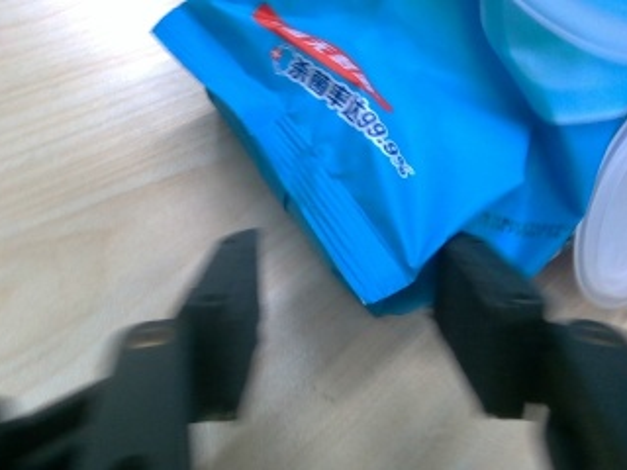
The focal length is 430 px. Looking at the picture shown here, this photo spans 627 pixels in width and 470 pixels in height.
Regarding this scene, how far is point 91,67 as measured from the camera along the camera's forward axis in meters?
0.17

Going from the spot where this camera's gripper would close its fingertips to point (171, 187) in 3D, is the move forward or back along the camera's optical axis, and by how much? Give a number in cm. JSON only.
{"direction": "forward", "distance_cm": 3.1}

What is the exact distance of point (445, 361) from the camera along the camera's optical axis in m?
0.13

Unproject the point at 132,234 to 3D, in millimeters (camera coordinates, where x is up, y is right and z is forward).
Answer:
(0, -57, 133)

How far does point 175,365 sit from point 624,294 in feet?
0.47

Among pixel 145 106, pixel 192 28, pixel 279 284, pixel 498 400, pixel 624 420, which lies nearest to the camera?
pixel 624 420

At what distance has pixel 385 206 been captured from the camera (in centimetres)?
8.7

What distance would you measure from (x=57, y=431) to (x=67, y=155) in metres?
0.11

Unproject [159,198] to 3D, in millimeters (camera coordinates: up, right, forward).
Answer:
(12, -52, 141)

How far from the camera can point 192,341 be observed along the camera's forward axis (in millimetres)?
69

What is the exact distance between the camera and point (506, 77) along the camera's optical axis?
94 mm

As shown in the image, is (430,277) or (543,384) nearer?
(543,384)

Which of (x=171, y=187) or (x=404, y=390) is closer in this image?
(x=404, y=390)

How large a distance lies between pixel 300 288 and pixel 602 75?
0.09 meters

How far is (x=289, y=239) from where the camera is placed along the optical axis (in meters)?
0.14

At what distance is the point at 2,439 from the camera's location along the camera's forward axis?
55mm

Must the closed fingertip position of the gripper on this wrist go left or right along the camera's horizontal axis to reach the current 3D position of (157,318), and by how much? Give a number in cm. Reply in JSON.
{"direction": "left", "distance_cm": 5.3}

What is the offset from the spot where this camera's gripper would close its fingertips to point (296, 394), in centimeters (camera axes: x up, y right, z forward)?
(-3.6, -1.3, 0.3)

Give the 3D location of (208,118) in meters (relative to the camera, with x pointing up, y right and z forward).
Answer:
(0.045, -0.040, 0.163)

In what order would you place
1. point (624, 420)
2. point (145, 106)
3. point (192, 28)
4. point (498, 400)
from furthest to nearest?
point (145, 106)
point (192, 28)
point (498, 400)
point (624, 420)

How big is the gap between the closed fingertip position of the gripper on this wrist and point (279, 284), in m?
0.03

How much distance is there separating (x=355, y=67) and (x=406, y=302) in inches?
2.11

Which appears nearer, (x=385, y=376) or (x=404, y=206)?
(x=404, y=206)

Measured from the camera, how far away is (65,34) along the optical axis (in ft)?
0.57

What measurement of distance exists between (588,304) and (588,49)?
9.2cm

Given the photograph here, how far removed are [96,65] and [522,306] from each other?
175mm

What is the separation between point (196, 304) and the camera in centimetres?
7.1
